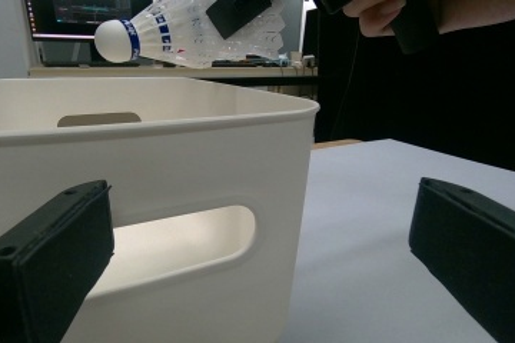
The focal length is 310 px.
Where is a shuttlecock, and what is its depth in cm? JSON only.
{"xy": [182, 36], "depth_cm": 21.4}
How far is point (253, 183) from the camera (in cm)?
13.0
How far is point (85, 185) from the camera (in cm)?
9.3
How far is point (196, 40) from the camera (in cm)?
21.7
